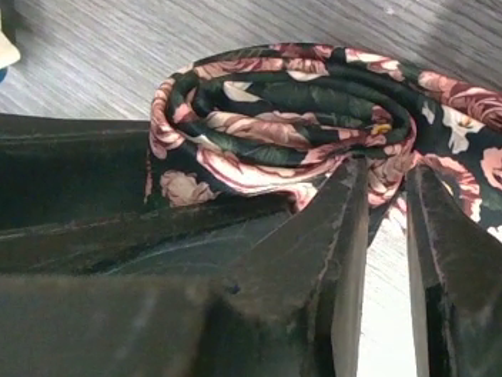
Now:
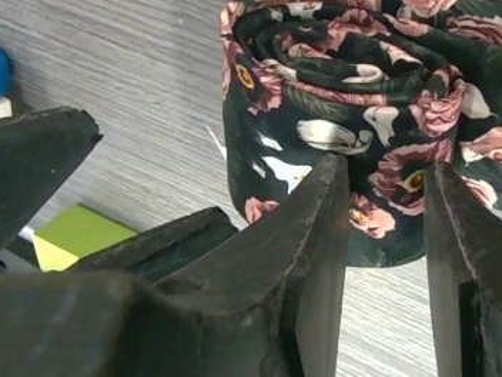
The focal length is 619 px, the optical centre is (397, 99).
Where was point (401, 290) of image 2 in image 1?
[397, 286]
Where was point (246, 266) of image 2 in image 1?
on the gripper
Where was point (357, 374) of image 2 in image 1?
hidden
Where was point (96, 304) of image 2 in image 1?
on the gripper
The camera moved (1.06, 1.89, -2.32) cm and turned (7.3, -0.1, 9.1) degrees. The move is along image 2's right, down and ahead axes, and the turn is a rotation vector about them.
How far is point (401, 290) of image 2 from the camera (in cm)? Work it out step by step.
Match in image 1: (397, 286)
Lens distortion: small
Corrected for the turn = (397, 286) rotated by (-7.3, 0.1, -9.1) degrees = (436, 373)
Parallax in y = 373 - 290 = 83 px
Pixels from centre = 373 - 99 = 274 px
Depth = (focal length * move down - pixels from centre * move ahead) / parallax = (619 * 1.89 - 274 * (-2.32)) / 83 = (1169.91 - (-635.68)) / 83 = 1805.59 / 83 = 21.8 cm
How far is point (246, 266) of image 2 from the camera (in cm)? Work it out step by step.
Match in image 1: it moves with the camera, so can't triangulate
Depth ~ 8.3 cm
